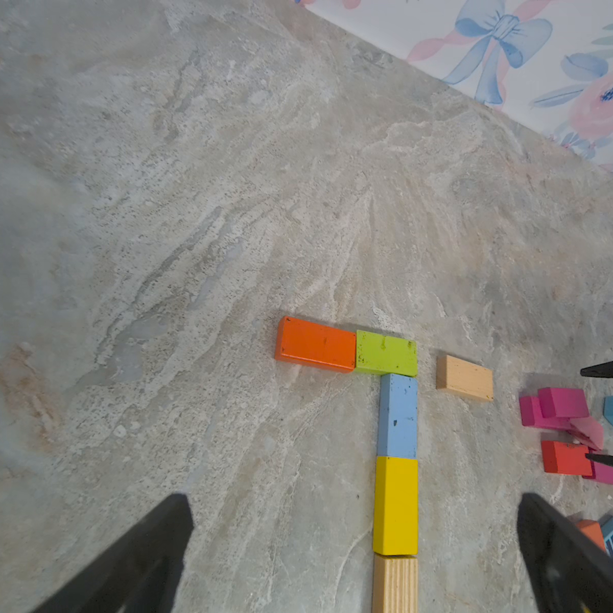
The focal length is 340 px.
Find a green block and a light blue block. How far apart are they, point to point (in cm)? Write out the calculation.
Green block: at (384, 354), depth ≈ 28.3 cm
Light blue block: at (398, 388), depth ≈ 28.0 cm
Offset in the image plane ≈ 2.8 cm
Depth offset = 28.3 - 28.0 = 0.3 cm
Total distance = √(offset in the image plane² + depth offset²) = √(2.8² + 0.3²) = 2.8 cm
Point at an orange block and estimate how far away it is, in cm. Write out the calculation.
Pixel: (316, 346)
Opposite edges: (276, 337), (355, 352)
Span in the image = √((355 - 276)² + (352 - 337)²) = 80 px
True span ≈ 6.2 cm
Distance = focal length · true span / span in the image = 340 · 6.2 / 80 = 26.4 cm
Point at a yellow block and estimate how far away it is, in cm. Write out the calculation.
Pixel: (395, 509)
Opposite edges: (374, 505), (417, 506)
Span in the image = √((417 - 374)² + (506 - 505)²) = 43 px
True span ≈ 3.3 cm
Distance = focal length · true span / span in the image = 340 · 3.3 / 43 = 26.1 cm
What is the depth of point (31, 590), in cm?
16.5
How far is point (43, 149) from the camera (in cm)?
22.4
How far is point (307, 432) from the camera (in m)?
0.25
